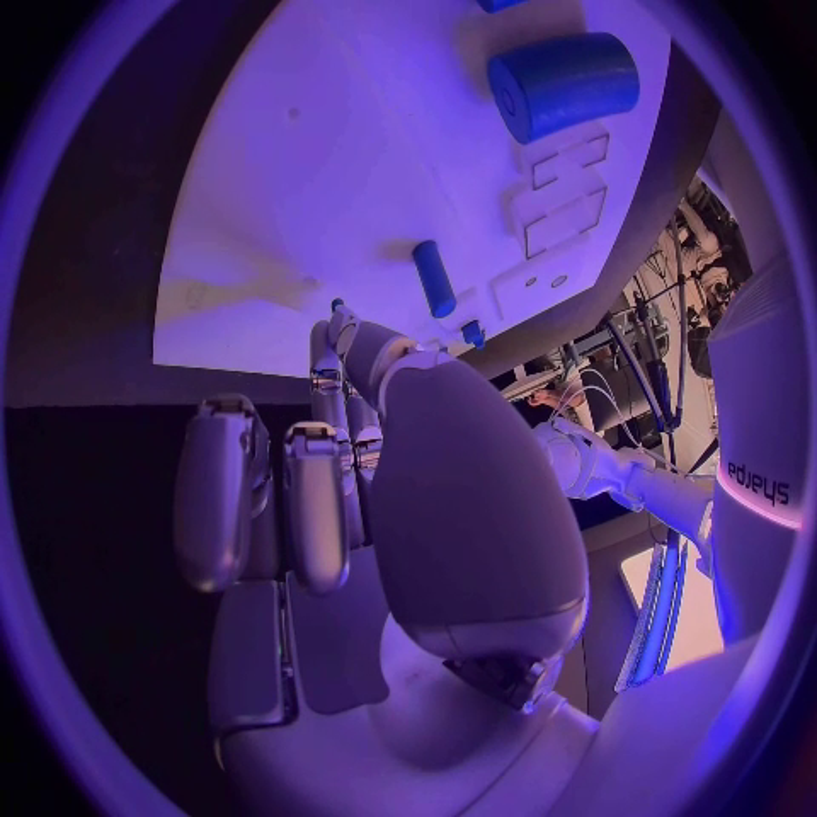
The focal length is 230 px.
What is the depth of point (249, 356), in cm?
18.5
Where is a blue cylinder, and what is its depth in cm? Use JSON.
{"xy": [434, 281], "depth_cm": 12.4}
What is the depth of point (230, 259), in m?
0.09
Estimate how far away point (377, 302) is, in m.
0.19
